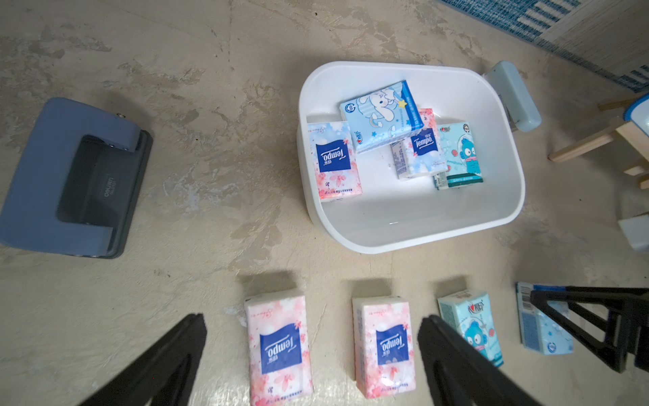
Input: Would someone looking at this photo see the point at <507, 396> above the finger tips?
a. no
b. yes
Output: a
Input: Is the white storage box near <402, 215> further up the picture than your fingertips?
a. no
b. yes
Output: b
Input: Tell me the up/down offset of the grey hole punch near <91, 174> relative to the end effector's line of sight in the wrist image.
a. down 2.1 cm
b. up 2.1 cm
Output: b
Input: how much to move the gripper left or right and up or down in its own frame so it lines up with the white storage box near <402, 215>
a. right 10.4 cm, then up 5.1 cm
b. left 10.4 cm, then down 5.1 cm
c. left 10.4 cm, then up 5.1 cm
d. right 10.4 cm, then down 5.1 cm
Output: d
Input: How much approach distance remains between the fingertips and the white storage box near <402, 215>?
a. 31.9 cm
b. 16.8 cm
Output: b
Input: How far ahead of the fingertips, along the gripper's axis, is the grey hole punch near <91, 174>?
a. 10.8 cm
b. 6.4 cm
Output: a
